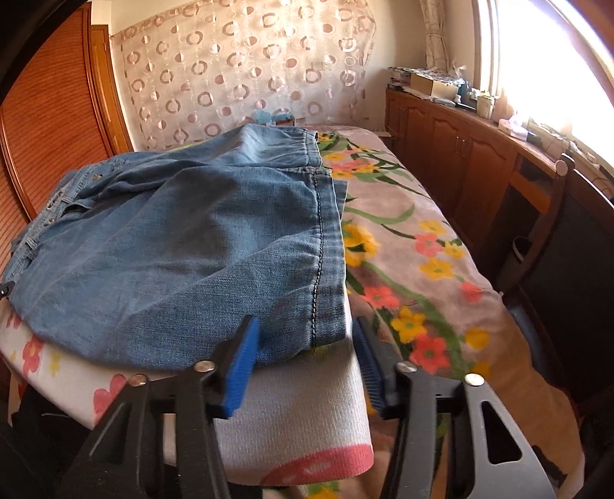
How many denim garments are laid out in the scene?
There is one denim garment laid out.
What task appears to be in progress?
Folding or arranging a garment.
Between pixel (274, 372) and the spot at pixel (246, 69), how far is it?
About 210.2 cm.
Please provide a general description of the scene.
The photo shows an indoor room in which a denim garment lies spread over a surface with floral-patterned fabric. Wooden cabinets with assorted items on top stand along the right side beneath a bright window, and a dark chair is nearby. A light-coloured panel with a pattern of rings is visible in the background, and two gripper fingers appear in the foreground.
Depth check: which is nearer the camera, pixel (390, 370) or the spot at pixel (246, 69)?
Pixel (390, 370).
